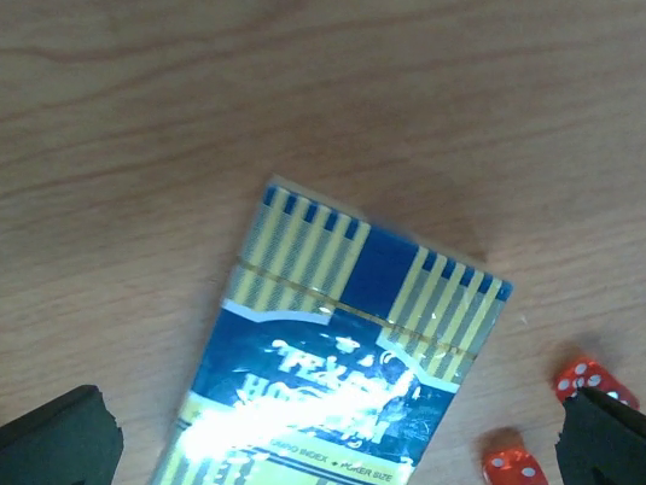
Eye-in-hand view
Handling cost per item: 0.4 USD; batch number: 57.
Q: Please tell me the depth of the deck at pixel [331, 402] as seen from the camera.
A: approx. 0.119 metres
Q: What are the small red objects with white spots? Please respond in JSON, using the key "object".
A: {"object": "dice"}
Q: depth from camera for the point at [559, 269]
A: approx. 0.135 metres
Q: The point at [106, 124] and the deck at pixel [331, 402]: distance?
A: approx. 0.091 metres
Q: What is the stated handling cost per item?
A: The stated handling cost is 0.4 USD per item.
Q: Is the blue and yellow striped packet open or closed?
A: The packet is closed.
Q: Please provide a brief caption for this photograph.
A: Playing cards and dice on wood
